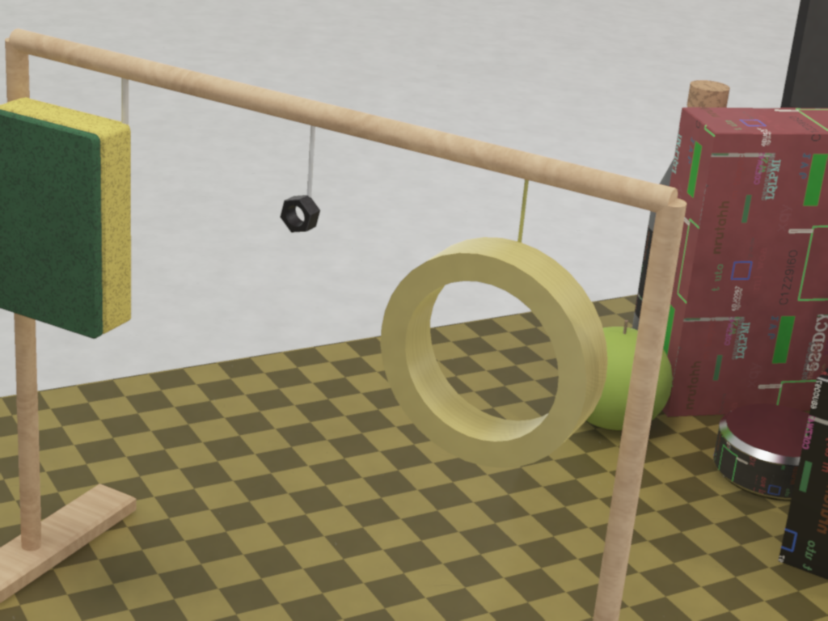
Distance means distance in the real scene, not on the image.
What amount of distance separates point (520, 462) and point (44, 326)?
217.4 centimetres

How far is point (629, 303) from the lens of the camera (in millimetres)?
1332

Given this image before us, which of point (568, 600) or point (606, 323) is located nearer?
point (568, 600)

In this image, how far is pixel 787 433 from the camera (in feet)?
3.47

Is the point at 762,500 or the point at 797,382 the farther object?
the point at 797,382

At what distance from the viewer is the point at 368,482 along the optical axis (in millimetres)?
1020

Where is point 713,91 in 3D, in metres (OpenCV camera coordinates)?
(0.223, -0.163, 1.123)

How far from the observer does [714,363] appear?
112.9 cm

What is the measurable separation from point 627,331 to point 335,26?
3.95m

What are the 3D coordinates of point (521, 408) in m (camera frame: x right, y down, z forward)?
(0.080, 0.074, 1.135)

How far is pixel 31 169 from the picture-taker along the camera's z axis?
2.488 feet

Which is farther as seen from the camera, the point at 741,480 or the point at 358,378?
the point at 358,378

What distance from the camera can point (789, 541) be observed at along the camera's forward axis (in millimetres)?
961

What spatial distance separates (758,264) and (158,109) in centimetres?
303.8

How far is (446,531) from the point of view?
0.97 meters

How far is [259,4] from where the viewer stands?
5.10 m

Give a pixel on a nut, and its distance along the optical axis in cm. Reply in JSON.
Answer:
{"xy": [307, 210], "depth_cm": 70.9}

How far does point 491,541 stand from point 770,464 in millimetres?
207
